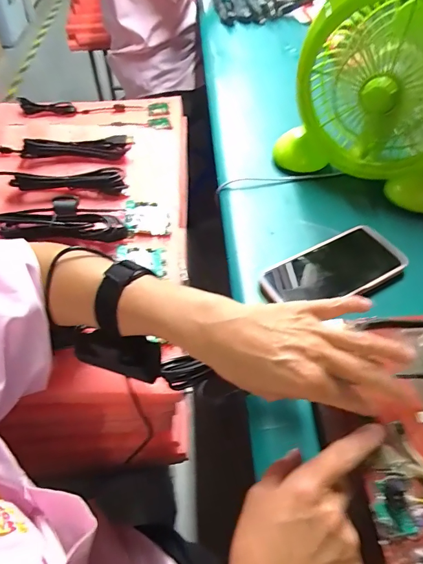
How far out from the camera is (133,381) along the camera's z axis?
368mm

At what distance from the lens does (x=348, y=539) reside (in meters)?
0.225

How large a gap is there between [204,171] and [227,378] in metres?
1.225

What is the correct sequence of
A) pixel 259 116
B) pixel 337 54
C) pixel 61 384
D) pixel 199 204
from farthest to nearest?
pixel 199 204 > pixel 259 116 > pixel 337 54 > pixel 61 384

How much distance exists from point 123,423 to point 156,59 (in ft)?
3.681

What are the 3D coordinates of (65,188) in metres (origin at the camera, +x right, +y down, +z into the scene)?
(-0.195, -0.125, 0.516)

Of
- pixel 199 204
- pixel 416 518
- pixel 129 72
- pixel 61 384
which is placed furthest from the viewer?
pixel 199 204

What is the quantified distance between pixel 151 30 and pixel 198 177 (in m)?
0.477

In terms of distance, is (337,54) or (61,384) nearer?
(61,384)

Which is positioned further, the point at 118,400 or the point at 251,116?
the point at 251,116

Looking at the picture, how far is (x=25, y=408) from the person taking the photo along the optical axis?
0.377 meters

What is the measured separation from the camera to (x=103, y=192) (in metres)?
0.524

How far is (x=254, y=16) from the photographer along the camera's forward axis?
98.5 centimetres

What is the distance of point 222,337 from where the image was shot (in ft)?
0.845

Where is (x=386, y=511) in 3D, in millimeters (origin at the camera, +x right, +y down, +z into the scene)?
(113, 148, 248)

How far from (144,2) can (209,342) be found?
129.0 cm

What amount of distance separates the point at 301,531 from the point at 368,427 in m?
0.085

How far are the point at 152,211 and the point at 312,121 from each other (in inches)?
10.33

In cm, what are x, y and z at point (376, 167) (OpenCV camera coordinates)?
(23.6, -16.5, 55.2)

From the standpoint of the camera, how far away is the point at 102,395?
36.9cm

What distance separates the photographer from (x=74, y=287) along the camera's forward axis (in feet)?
0.995

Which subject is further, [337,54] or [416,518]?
[337,54]

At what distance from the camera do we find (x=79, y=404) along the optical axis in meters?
0.382
